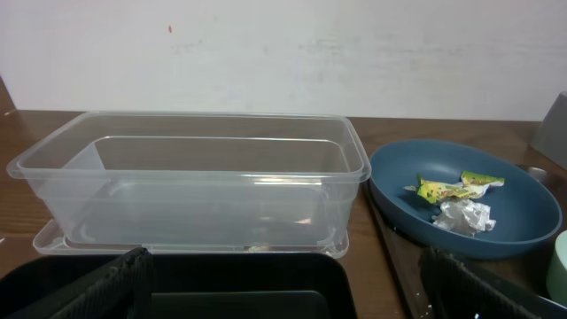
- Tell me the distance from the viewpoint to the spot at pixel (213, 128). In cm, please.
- 36.1 cm
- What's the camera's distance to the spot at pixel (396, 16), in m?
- 0.521 m
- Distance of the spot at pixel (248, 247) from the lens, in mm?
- 303 mm
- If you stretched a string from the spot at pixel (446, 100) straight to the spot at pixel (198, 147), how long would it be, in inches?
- 20.6 in
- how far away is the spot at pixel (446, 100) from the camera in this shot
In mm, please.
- 607 mm
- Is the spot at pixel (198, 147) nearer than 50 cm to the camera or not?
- Yes
